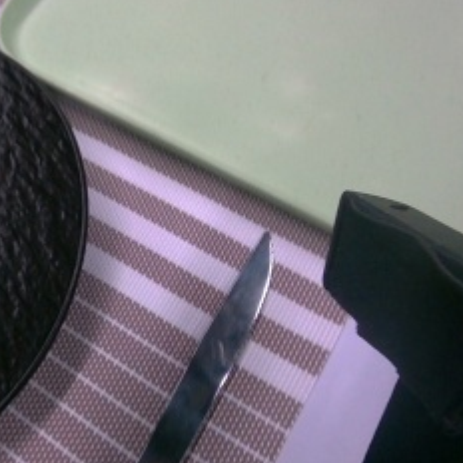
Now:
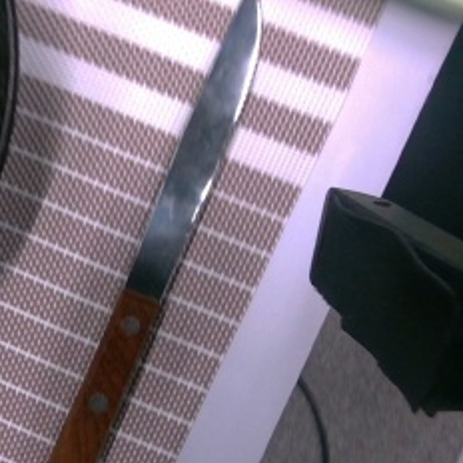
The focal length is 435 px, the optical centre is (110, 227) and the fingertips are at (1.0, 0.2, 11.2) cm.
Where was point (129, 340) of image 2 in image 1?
out of view
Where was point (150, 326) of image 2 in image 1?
out of view
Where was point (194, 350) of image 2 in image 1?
out of view
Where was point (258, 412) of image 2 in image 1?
out of view
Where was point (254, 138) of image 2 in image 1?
[262, 352]
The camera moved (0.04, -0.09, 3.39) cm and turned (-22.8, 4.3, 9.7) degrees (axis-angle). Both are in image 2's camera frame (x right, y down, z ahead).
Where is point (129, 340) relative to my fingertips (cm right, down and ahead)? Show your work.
In image 1: out of view, so can't triangulate
Estimated depth ≈ 14.1 cm
Right of the camera = (x - centre x) * depth / focal length = (129 - 110) * 14.1 / 435 = 0.6 cm
Down from the camera = (y - centre y) * depth / focal length = (340 - 227) * 14.1 / 435 = 3.7 cm
From the fingertips = (right, down, depth) - fingertips = (0.6, 3.7, 14.1) - (1.0, 0.2, 11.2) = (-0.4, 3.5, 2.9) cm
Is that point where the fingertips would close? no
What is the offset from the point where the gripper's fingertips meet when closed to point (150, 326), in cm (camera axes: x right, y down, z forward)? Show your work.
In image 1: out of view, so can't triangulate
Estimated depth ≈ 14.1 cm
Right of the camera = (x - centre x) * depth / focal length = (150 - 110) * 14.1 / 435 = 1.3 cm
Down from the camera = (y - centre y) * depth / focal length = (326 - 227) * 14.1 / 435 = 3.2 cm
From the fingertips = (right, down, depth) - fingertips = (1.3, 3.2, 14.1) - (1.0, 0.2, 11.2) = (0.3, 3.0, 2.9) cm
Is that point where the fingertips would close? no
